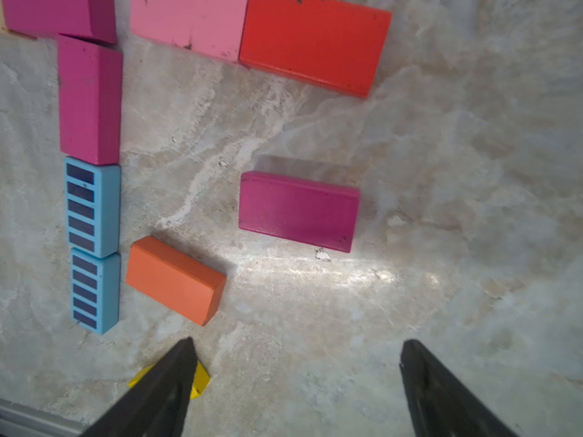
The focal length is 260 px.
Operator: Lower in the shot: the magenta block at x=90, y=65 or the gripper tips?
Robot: the gripper tips
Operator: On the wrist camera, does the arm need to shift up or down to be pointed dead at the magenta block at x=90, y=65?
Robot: up
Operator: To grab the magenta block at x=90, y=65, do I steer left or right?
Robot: left
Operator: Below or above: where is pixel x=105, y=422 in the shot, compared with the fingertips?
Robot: below
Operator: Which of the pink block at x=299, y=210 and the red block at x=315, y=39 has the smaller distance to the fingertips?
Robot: the pink block
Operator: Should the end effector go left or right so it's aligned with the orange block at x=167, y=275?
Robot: left
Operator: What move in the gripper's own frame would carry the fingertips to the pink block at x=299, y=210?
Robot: 0.1 inches to the left, then 1.1 inches up, then 2.1 inches forward
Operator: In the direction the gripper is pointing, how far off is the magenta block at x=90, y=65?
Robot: 3.7 inches
